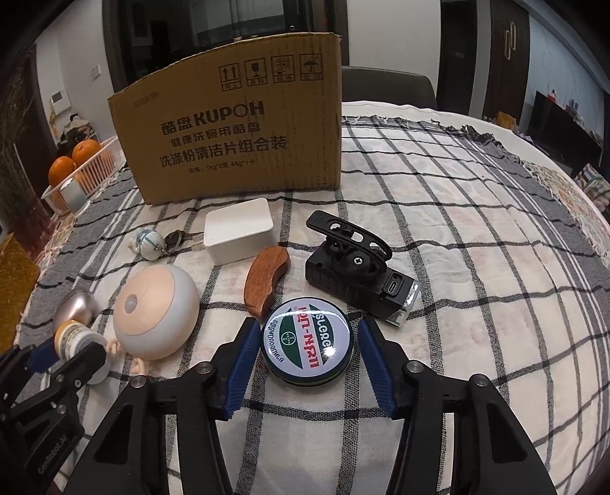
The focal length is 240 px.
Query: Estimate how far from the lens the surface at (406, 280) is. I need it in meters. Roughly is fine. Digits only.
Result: 0.13
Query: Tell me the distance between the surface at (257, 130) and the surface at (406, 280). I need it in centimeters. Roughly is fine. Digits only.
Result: 17
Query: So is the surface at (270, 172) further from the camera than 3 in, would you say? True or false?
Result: true
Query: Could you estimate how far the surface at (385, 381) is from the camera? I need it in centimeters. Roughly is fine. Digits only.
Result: 8
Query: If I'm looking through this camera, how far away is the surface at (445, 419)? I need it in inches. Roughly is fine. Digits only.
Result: 4
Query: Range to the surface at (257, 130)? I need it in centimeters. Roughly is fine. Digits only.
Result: 18
